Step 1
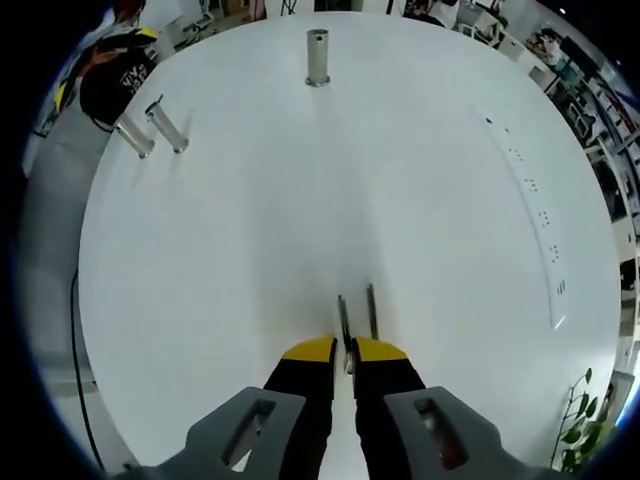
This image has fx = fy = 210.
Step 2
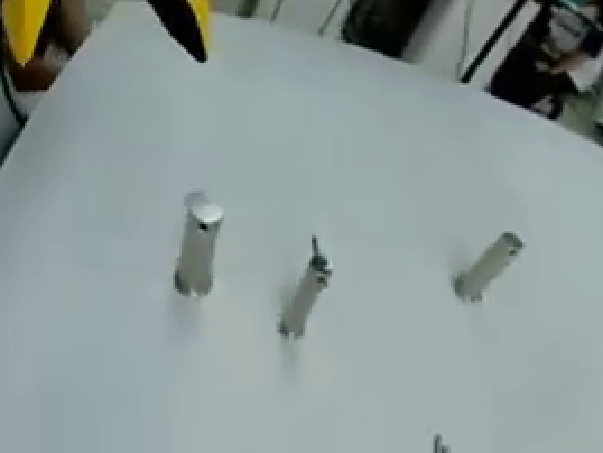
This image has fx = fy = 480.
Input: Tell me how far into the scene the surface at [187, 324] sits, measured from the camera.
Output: around 27.3 cm
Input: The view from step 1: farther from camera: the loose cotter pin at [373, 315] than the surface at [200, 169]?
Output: no
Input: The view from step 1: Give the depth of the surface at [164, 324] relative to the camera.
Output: around 11.6 cm
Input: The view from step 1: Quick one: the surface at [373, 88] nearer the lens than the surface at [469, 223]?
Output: no
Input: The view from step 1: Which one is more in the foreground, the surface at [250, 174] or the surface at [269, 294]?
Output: the surface at [269, 294]
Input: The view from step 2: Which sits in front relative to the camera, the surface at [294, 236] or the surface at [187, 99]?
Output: the surface at [294, 236]
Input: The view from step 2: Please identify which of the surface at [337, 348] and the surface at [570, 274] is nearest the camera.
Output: the surface at [337, 348]
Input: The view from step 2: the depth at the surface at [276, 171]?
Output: around 39.6 cm
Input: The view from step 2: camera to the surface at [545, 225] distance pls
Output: around 48.2 cm
